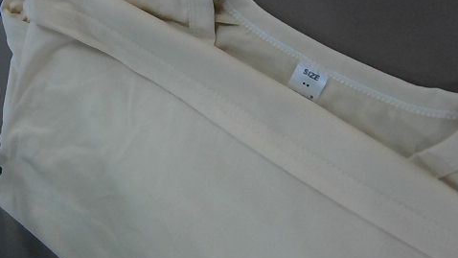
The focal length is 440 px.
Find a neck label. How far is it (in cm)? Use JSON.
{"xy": [307, 79], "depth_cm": 27.3}
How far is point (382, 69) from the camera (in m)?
0.255
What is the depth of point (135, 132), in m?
0.340
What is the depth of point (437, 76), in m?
0.243
